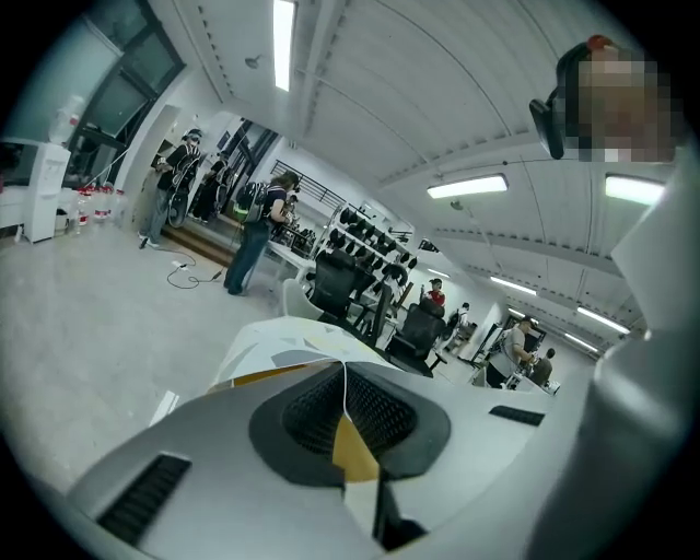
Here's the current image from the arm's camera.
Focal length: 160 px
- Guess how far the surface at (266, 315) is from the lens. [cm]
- Approximately 184.3 cm.
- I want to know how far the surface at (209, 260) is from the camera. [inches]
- Around 84.6 in.
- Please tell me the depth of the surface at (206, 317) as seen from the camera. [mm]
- Around 1202 mm.
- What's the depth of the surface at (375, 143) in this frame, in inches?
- Depth: 84.8 in.
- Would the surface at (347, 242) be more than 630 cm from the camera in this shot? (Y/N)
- N
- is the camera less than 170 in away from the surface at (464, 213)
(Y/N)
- Y
